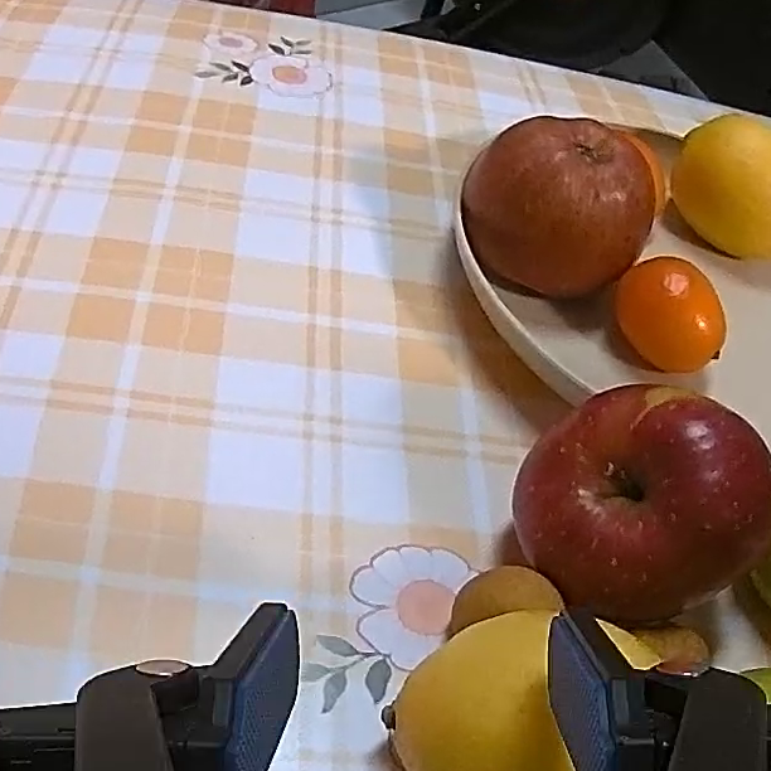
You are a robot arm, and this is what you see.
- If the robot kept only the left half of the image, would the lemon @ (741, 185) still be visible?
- No.
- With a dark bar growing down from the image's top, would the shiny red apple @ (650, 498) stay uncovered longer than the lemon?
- Yes.
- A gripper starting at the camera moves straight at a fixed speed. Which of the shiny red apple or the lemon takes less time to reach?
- The shiny red apple.
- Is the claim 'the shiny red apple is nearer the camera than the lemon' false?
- No.
